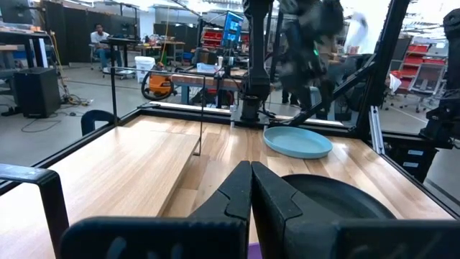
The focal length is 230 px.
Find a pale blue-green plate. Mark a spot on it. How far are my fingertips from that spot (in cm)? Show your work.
Where the fingertips would meet: at (253, 172), depth ≈ 11.0 cm
Pale blue-green plate: at (299, 143), depth ≈ 65.9 cm
Forward = object depth - fingertip depth = 65.9 - 11.0 = 54.9 cm
Right of the fingertips ≈ 18.2 cm
Down from the fingertips ≈ 1.5 cm
Distance = √(forward² + right² + down²) = √(54.9² + 18.2² + 1.5²) = 57.9 cm
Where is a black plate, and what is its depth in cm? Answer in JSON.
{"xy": [341, 198], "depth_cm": 41.6}
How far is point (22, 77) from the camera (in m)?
2.734
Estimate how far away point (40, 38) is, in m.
3.411
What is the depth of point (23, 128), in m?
2.602
